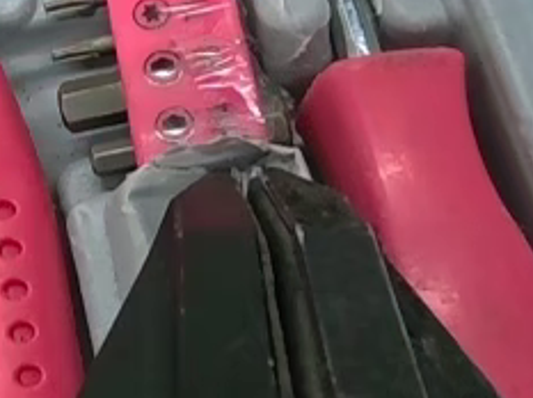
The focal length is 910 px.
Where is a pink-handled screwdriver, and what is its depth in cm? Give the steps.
Pixel: (383, 117)
Endpoints: (319, 169), (468, 110)
Size in pixels = sqrt((468 - 319)^2 + (169 - 110)^2) = 160 px
Actual size ≈ 1.7 cm
Distance = focal length * actual size / size in pixels = 910 * 1.7 / 160 = 9.7 cm
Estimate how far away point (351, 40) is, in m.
0.108
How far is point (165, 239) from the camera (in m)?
0.085
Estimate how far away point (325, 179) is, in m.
0.100
